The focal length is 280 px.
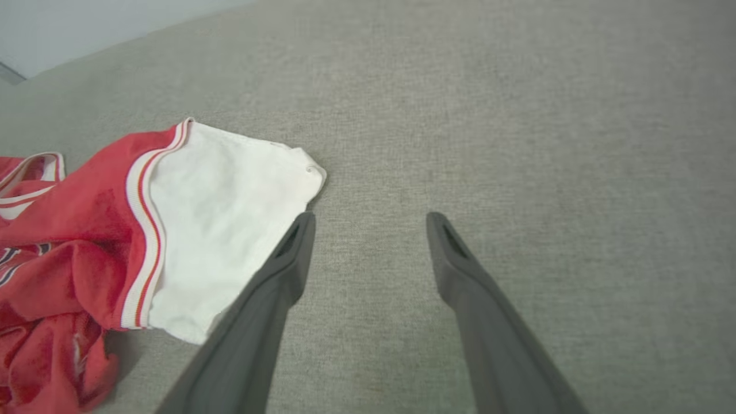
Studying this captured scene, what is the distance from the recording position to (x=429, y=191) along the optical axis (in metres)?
0.16

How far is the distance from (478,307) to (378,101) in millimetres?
164

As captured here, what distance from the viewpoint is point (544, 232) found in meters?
0.14

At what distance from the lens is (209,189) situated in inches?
7.21

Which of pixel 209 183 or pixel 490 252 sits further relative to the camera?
pixel 209 183

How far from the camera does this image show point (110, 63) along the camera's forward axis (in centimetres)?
34.5

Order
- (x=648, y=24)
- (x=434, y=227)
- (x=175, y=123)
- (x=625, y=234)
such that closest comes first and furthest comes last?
(x=434, y=227), (x=625, y=234), (x=648, y=24), (x=175, y=123)

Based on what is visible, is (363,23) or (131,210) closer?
(131,210)

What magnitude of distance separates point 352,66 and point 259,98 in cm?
8.1

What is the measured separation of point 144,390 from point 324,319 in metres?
0.12

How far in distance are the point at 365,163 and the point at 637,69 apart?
18.5 centimetres

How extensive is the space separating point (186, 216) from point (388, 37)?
0.20 meters

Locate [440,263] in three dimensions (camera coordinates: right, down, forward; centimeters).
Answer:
(2.3, 1.8, 8.7)

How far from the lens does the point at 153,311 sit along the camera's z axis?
16.7cm

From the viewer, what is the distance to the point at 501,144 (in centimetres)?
16.6

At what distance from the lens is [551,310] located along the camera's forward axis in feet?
0.43

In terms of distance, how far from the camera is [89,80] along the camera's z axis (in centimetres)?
33.7

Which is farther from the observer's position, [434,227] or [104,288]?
[104,288]

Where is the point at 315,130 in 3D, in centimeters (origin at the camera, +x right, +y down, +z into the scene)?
(-3.7, -5.3, 20.1)

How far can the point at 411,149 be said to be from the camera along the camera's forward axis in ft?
0.58

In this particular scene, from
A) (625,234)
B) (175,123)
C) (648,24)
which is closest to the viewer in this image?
(625,234)

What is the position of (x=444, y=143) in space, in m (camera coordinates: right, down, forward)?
(0.048, -0.038, 0.174)

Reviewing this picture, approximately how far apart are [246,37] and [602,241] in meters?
0.34
